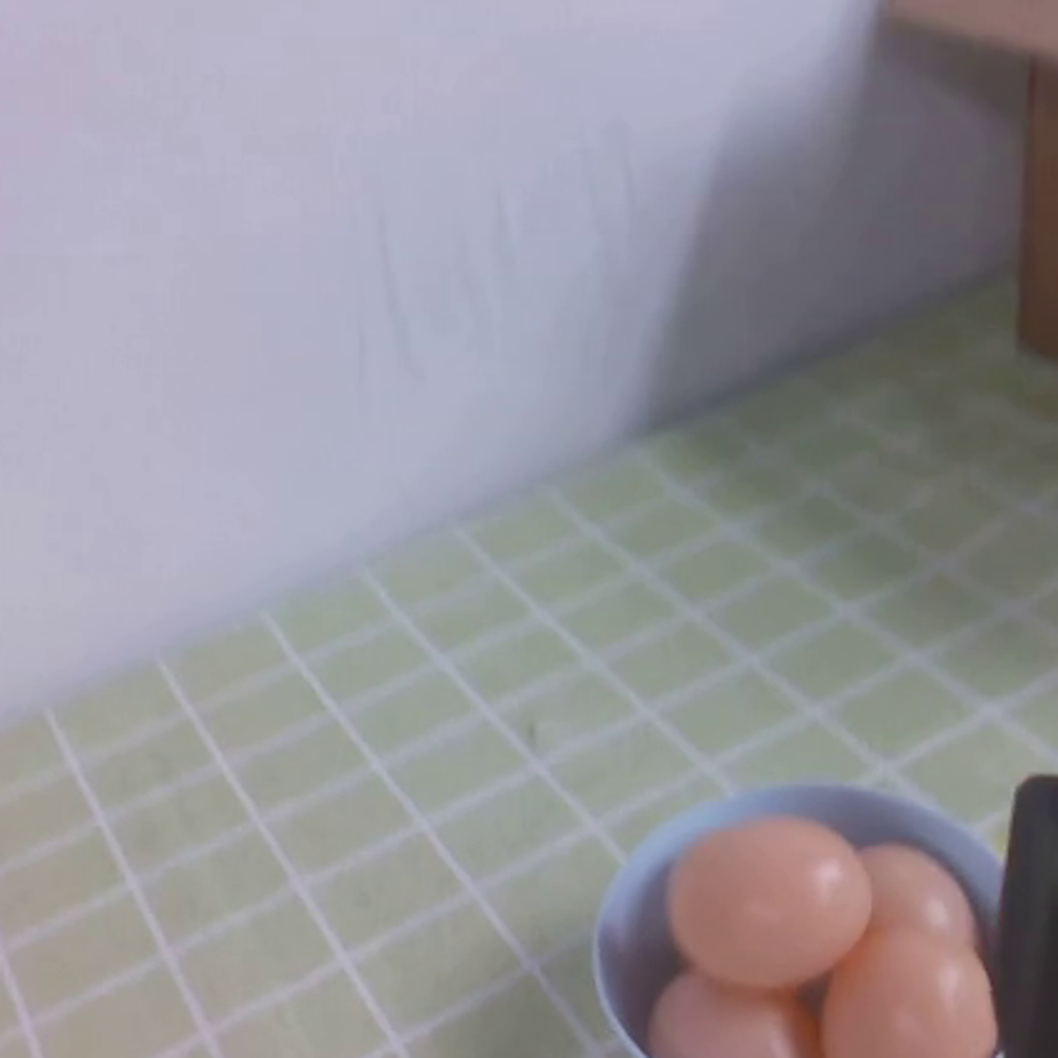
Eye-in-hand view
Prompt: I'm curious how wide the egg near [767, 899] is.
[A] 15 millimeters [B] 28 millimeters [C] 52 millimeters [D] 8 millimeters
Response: C

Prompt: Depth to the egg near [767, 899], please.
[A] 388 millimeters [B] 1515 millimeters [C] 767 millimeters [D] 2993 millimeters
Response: A

